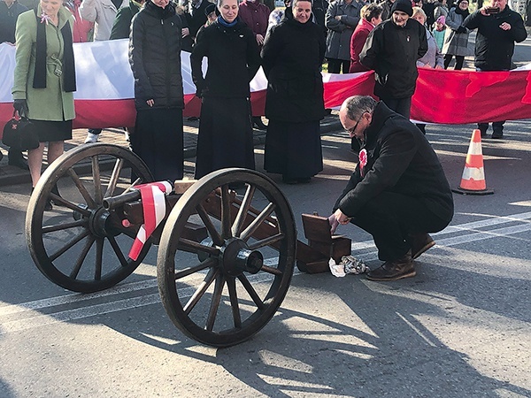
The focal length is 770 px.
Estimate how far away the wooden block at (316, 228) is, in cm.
507.0
